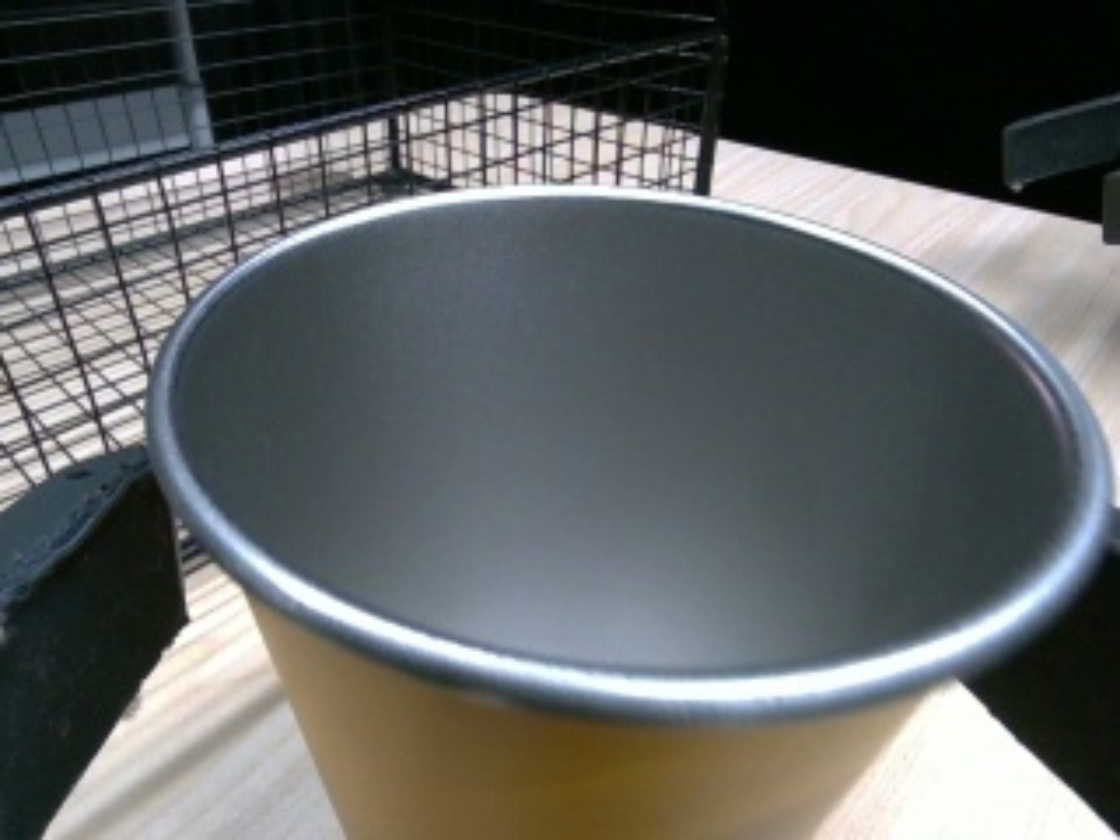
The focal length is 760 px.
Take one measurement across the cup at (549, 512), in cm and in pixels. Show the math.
True size ≈ 6.6 cm
Edges: (180, 512), (1107, 512)
Apparent size = 1107 - 180 = 927 px
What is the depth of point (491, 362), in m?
0.12
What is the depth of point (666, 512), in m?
0.12
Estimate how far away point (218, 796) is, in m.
0.15
